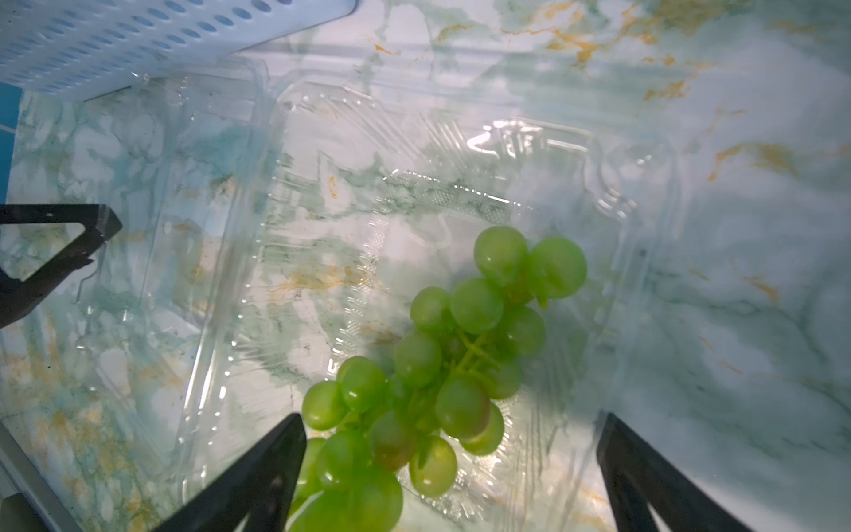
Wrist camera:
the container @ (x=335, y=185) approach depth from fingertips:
4.0 in
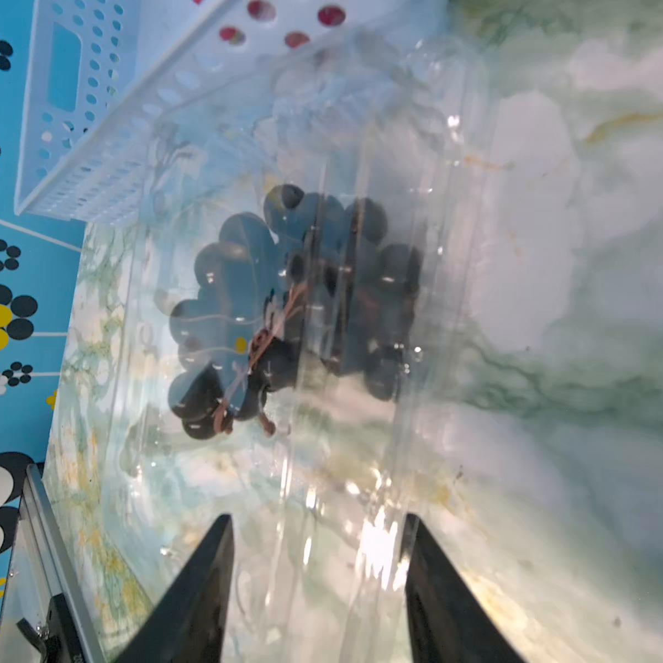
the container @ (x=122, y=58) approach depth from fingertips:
13.6 in
